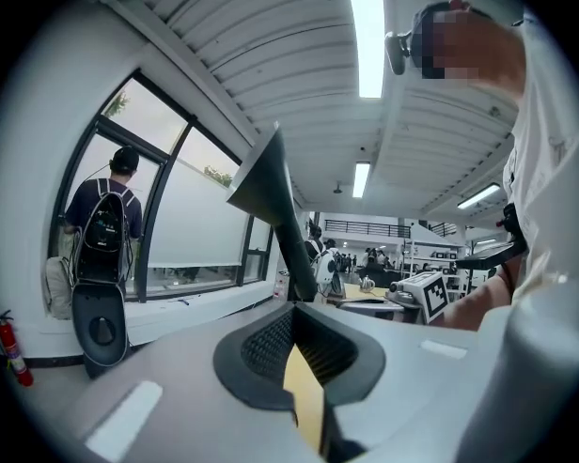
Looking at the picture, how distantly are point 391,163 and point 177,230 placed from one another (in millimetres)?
3384

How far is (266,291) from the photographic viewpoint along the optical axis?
9.726ft

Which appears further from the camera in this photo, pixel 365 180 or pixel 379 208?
pixel 379 208

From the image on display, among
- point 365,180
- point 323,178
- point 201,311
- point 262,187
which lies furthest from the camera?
point 323,178

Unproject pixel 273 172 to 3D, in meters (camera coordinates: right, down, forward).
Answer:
(-0.020, -0.076, 0.174)

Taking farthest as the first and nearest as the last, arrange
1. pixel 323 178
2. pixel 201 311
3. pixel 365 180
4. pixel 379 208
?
1. pixel 379 208
2. pixel 323 178
3. pixel 365 180
4. pixel 201 311

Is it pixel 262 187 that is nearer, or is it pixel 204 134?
pixel 262 187

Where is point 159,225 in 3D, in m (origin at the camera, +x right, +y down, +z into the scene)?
(-1.413, -0.064, 1.236)

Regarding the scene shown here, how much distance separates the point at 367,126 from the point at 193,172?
2.358 m

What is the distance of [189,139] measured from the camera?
1.392 metres

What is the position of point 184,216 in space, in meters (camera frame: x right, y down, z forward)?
(-1.294, -0.188, 1.532)

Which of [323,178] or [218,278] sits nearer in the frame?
[218,278]

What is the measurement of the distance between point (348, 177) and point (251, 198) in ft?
10.189

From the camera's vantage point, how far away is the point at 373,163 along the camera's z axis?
6.701 feet

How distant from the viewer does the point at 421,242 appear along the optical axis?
9.653ft

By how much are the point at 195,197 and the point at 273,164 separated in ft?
6.365

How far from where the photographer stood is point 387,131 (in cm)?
125.7

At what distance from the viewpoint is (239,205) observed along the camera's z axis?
193mm

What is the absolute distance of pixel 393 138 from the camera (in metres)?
1.532

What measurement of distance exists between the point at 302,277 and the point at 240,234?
2.491 meters

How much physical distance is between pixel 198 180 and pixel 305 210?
135.90 inches

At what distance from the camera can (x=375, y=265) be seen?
2371mm

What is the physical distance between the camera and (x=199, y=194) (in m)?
1.700
